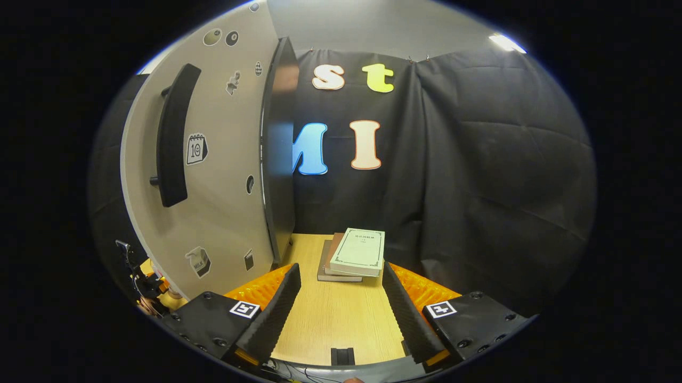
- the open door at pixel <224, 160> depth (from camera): 212 millimeters.
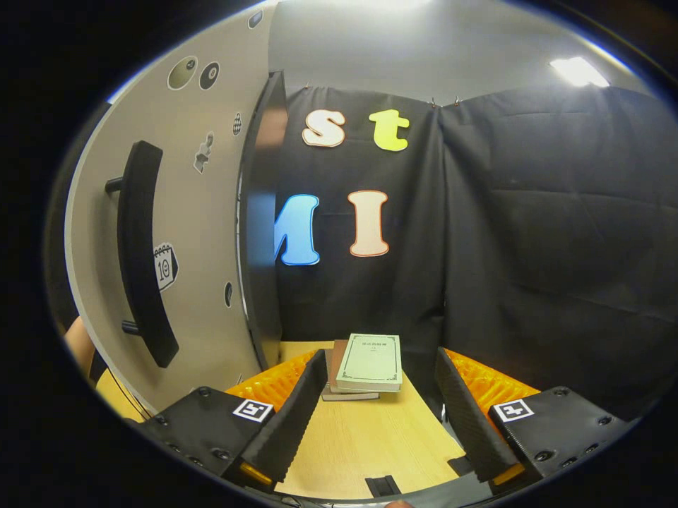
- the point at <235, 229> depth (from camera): 367 millimeters.
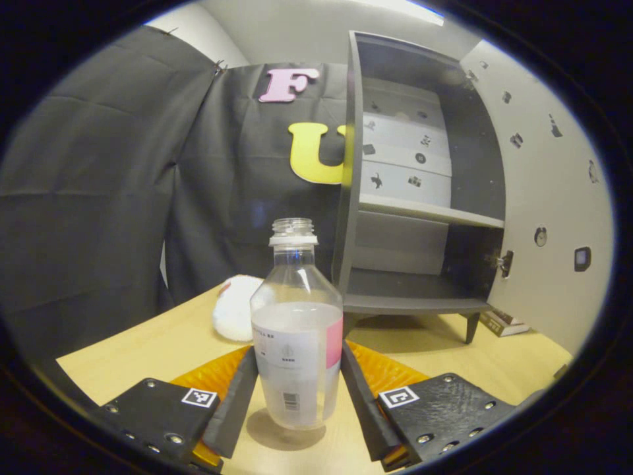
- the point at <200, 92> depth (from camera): 770 millimeters.
